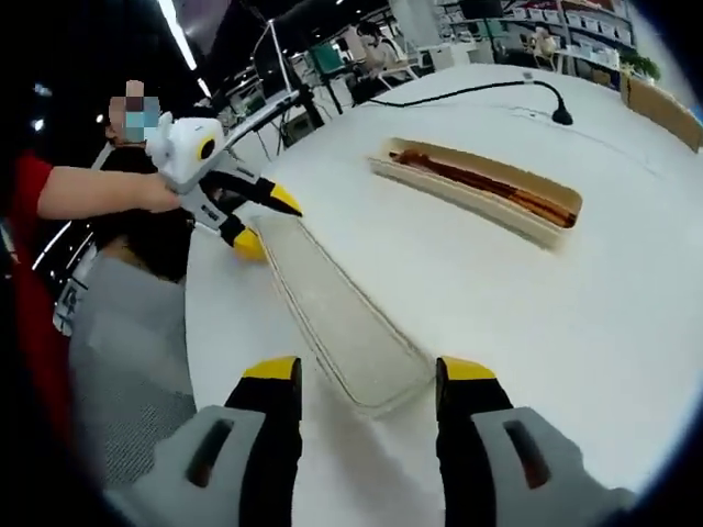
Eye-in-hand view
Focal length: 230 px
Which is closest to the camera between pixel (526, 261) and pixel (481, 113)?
Pixel (526, 261) is closer to the camera.
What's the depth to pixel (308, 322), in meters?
It's roughly 0.160 metres from the lens.
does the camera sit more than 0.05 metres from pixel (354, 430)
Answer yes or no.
yes
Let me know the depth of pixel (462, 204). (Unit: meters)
It's roughly 0.188 metres from the lens.
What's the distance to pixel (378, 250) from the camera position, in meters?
It's about 0.194 metres away.
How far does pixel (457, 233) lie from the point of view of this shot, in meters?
Approximately 0.173 metres.
